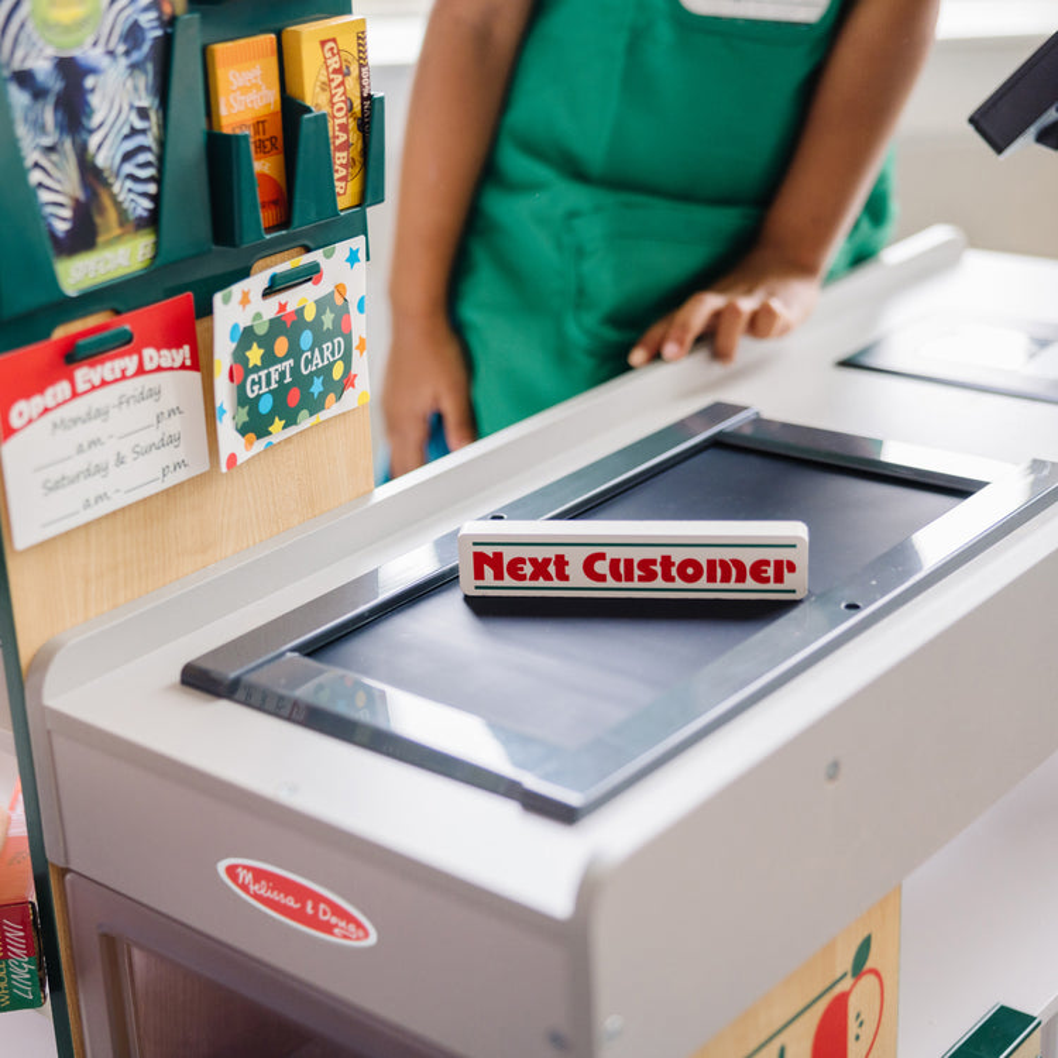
### how big is the white plastic sign bar lengthwise
Measure in millimeters. Return JSON.
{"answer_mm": 159}

### how big is the orange food box at pixel (253, 112) lengthwise
Measure in millimeters. Return JSON.
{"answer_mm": 84}

### need width of the orange food box at pixel (253, 112)
Measure in millimeters. Return JSON.
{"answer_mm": 32}

### What is the true 3D distance from the orange food box at pixel (253, 112) to the white plastic sign bar at pixel (634, 560)? Measure in millimeters. Return JSON.
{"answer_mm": 264}

### Measure the width of the gift card sign at pixel (289, 349) from the image. Measure in millimeters. Return JSON.
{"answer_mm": 83}

### Depth to the orange food box at pixel (253, 112), please. Measure in millimeters. Return JSON.
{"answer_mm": 993}

### For this image, determine the depth of the white plastic sign bar. Measure in millimeters. Return JSON.
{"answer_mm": 1028}

### Please tell me the depth of the gift card sign at pixel (289, 349) as seen from the camera. Measure in millimeters. Return JSON.
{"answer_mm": 1045}

